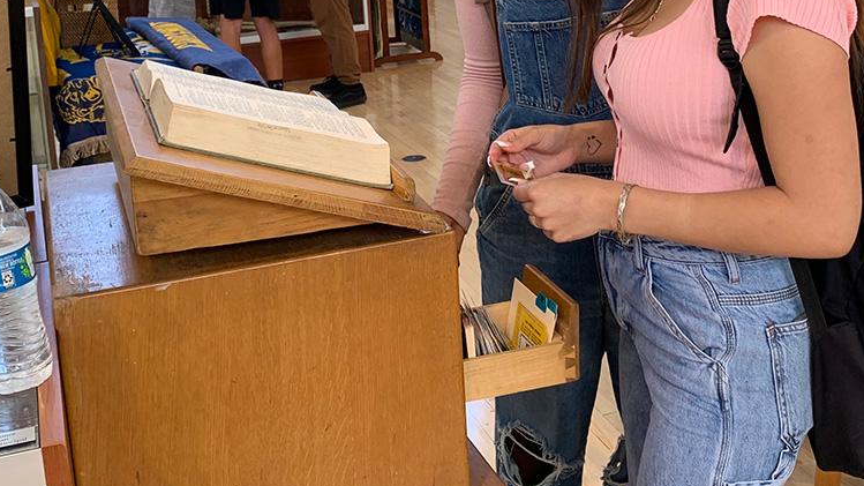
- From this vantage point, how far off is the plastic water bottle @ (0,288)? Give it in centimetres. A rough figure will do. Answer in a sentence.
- The depth of the plastic water bottle @ (0,288) is 146 cm.
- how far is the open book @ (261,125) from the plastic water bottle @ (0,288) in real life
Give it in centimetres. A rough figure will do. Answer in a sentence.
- The estimated distance from the open book @ (261,125) to the plastic water bottle @ (0,288) is 26 cm.
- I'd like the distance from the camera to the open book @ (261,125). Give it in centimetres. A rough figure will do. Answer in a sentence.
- The estimated depth of the open book @ (261,125) from the camera is 153 cm.
